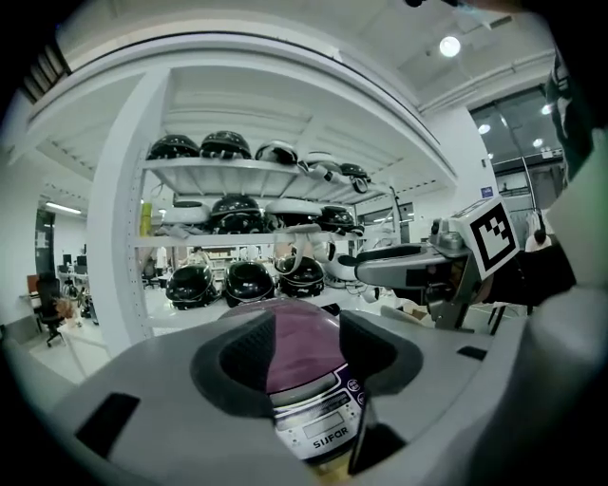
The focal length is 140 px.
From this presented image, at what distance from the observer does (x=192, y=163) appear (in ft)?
1.91

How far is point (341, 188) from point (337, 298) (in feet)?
2.95

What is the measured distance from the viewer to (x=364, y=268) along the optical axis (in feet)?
0.49

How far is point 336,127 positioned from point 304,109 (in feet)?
1.68

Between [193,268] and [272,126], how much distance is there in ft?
5.91

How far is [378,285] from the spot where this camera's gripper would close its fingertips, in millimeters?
77

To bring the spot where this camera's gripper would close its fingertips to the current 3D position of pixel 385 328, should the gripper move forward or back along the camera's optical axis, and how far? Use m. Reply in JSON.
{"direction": "back", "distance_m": 0.036}

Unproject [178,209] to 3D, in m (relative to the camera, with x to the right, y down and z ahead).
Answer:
(-0.668, -0.166, 0.596)

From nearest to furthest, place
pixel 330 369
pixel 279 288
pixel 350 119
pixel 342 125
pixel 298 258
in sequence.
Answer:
pixel 330 369, pixel 298 258, pixel 279 288, pixel 350 119, pixel 342 125

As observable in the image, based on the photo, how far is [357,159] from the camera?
2.37 m

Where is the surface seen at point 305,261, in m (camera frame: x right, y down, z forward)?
(-0.005, 0.138, 0.959)

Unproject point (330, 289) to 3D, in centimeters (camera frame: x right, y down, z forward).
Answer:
(18.2, 36.5, 105.0)

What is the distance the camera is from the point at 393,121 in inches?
48.50

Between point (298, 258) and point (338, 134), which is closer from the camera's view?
point (298, 258)

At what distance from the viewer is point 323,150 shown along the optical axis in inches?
82.03

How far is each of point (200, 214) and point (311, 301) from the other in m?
0.83

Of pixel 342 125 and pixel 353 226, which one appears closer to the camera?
pixel 353 226

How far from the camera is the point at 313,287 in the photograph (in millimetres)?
918

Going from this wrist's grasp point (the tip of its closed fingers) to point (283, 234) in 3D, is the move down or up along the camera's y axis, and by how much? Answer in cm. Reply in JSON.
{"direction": "up", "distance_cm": 8.7}

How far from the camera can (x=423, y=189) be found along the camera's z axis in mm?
3289

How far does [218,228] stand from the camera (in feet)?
2.19

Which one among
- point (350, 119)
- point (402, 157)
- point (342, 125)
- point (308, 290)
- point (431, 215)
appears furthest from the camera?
point (431, 215)

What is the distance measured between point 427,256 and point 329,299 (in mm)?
874

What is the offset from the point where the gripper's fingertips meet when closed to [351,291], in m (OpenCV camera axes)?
(0.315, 0.313, 0.867)

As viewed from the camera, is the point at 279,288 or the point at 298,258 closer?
the point at 298,258

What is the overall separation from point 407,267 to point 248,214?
0.75 metres

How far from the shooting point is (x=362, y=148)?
2028mm
